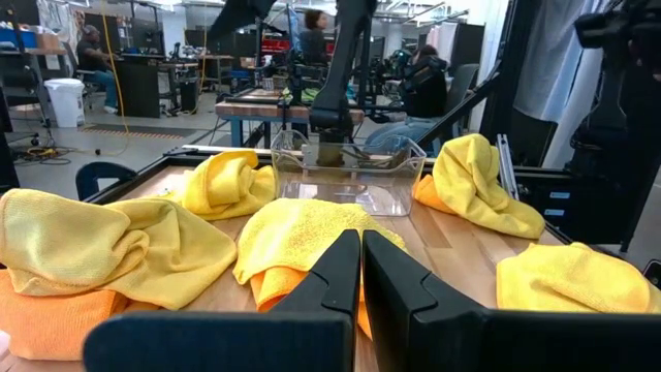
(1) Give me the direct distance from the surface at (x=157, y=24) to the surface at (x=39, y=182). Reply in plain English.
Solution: Just about 243 centimetres.
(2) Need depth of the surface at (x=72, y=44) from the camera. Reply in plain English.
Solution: That's 350 centimetres.
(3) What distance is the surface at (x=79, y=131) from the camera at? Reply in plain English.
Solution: About 380 centimetres from the camera.
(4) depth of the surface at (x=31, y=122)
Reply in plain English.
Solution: 360 centimetres.
